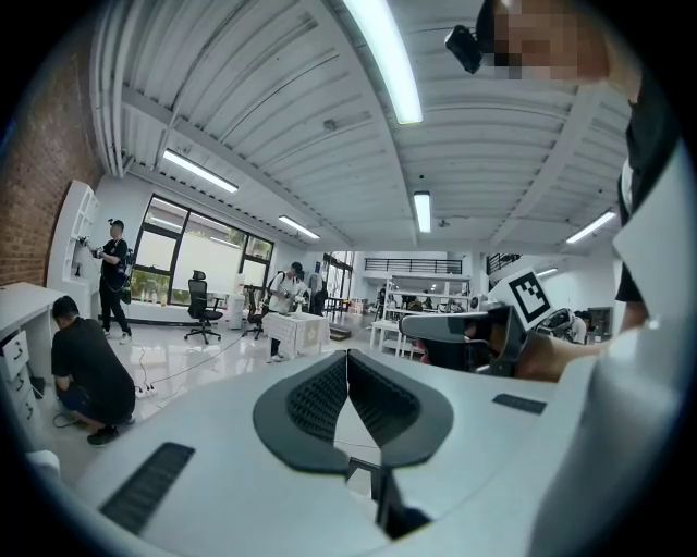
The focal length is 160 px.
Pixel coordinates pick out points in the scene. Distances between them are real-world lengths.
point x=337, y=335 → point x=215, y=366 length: 9.2 ft
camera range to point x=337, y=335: 13.1 ft
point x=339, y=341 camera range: 12.4 ft
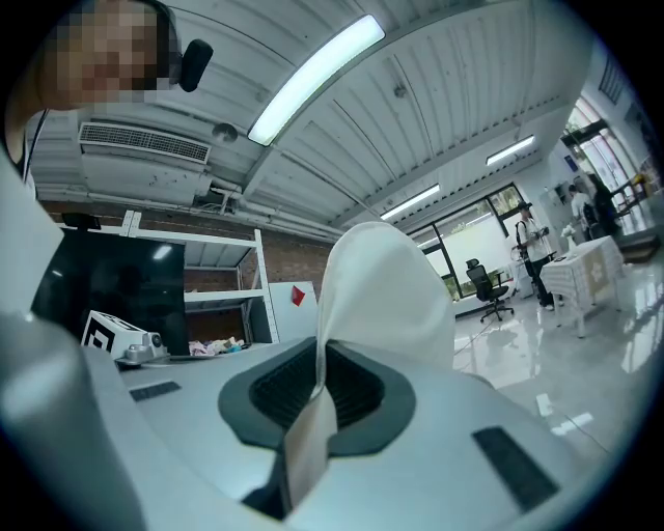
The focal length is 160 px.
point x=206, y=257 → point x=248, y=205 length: 2.5 ft
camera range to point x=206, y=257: 3.8 ft
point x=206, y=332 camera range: 3.9 ft
